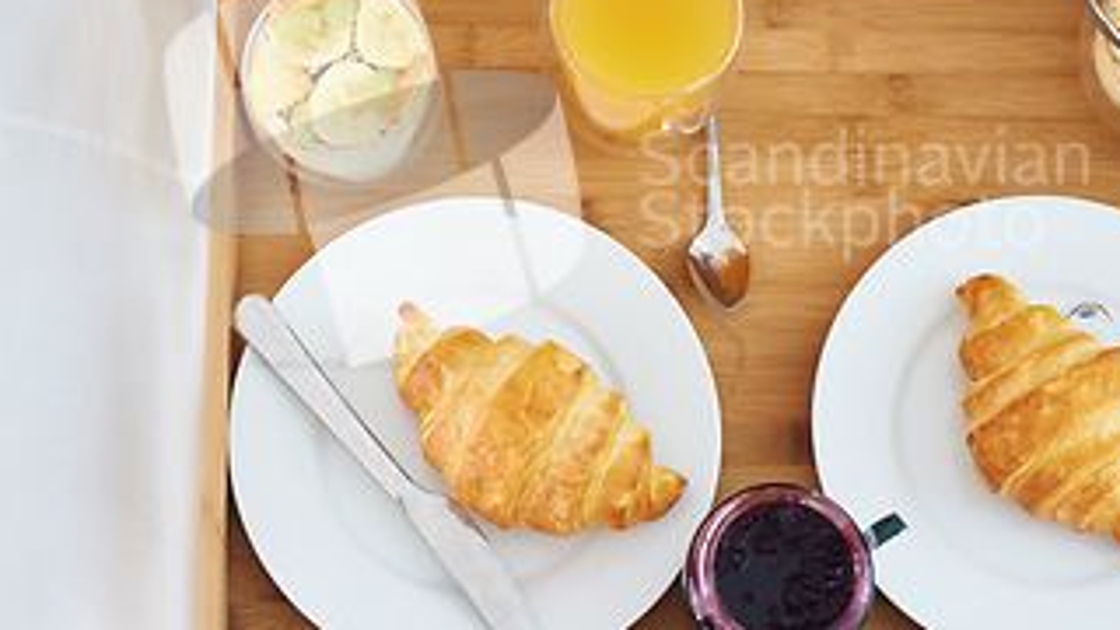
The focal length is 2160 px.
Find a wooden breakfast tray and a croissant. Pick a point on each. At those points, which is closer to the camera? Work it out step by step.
Wooden breakfast tray: at (799, 85), depth ≈ 99.8 cm
Croissant: at (526, 432), depth ≈ 88.8 cm
Comparison: 88.8 < 99.8
Closer to the camera: croissant
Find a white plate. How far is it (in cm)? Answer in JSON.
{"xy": [369, 526], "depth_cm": 89.9}
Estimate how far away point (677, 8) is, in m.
0.936
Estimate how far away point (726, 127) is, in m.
0.990
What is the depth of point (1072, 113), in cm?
99.0
